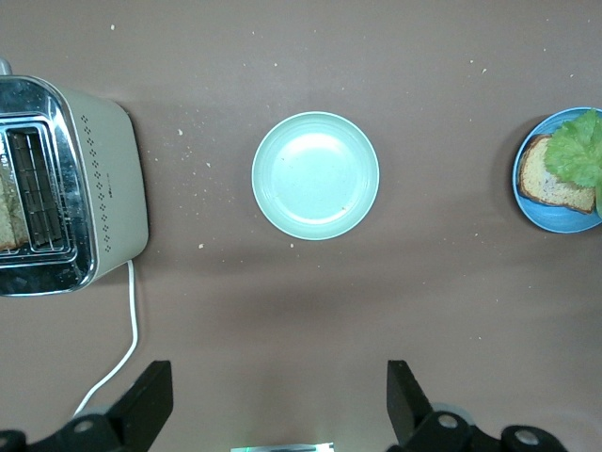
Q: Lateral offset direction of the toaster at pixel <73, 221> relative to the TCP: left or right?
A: left
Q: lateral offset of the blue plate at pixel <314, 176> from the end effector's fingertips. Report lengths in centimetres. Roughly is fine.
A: 3 centimetres right
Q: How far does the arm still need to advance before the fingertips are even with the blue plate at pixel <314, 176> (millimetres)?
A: 432 millimetres
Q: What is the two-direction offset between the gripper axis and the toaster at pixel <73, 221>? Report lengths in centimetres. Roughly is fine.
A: 25 centimetres left, 5 centimetres up
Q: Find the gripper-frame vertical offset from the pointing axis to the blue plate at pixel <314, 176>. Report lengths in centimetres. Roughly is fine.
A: 11 centimetres up
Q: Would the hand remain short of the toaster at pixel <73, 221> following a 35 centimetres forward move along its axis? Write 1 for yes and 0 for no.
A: 0
